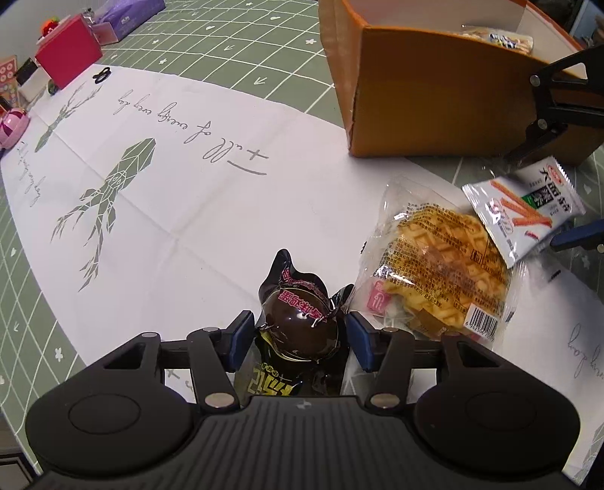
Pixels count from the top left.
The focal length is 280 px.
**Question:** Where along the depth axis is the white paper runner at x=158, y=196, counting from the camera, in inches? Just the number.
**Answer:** 8.0

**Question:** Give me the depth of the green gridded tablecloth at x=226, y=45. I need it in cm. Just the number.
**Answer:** 27.5

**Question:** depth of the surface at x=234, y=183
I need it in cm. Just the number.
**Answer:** 20.0

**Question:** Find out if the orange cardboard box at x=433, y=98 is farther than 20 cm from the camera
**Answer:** No

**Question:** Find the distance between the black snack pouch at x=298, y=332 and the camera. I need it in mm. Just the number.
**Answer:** 133

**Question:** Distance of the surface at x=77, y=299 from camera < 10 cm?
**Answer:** No

